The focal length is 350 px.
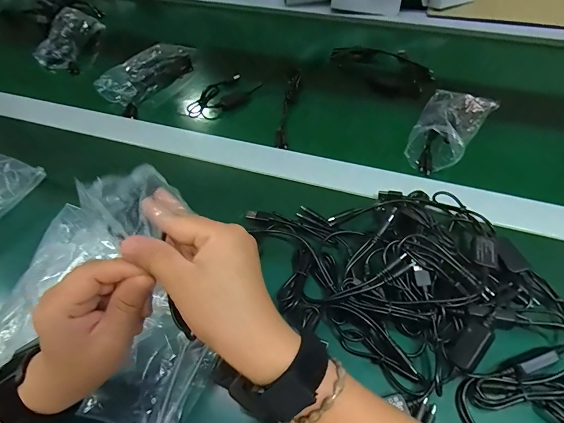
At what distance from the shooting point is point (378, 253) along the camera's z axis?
14.54 inches

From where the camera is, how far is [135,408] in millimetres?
300

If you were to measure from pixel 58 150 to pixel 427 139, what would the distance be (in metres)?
0.59

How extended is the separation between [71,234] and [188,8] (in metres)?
0.61

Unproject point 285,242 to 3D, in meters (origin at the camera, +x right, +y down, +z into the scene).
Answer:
(0.004, 0.037, 0.403)

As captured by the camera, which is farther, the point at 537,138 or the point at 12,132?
the point at 537,138

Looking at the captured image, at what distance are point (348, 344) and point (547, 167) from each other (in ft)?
1.99

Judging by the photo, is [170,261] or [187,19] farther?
[187,19]

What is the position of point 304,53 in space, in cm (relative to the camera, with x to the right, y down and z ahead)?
(5.4, -38.1, 85.9)

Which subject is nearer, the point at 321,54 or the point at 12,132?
the point at 12,132

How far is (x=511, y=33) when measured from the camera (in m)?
0.71

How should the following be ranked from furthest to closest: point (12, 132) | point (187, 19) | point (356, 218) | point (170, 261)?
point (187, 19), point (12, 132), point (356, 218), point (170, 261)

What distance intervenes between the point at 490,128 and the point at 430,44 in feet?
0.93

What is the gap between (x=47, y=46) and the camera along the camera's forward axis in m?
0.64

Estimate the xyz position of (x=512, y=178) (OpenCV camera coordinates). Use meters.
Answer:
(0.460, -0.064, 0.706)

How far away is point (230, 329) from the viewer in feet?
0.64

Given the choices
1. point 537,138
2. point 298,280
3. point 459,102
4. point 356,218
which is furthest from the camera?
point 537,138

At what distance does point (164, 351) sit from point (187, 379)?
0.04 meters

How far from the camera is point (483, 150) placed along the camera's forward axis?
69.6 centimetres

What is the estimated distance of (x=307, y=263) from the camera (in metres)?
0.39

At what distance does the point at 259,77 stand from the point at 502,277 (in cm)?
46.4

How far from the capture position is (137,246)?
21.1cm

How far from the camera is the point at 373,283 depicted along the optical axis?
1.099 feet
